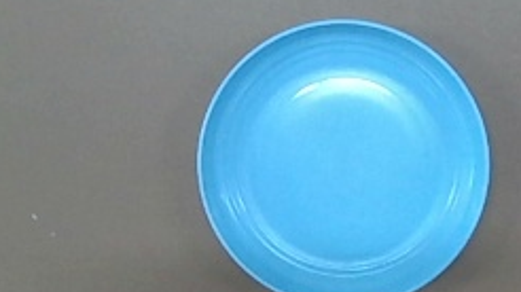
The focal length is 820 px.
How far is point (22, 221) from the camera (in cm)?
58.7
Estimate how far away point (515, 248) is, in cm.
58.9
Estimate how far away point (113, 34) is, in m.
0.569
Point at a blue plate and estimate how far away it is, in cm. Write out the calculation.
Position in the image: (344, 138)
Endpoints: (200, 165), (488, 165)
Span in the image = 488 - 200 = 288 px
Physical span ≈ 19.5 cm
Distance = focal length × physical span / span in the image = 820 × 19.5 / 288 = 55.5 cm
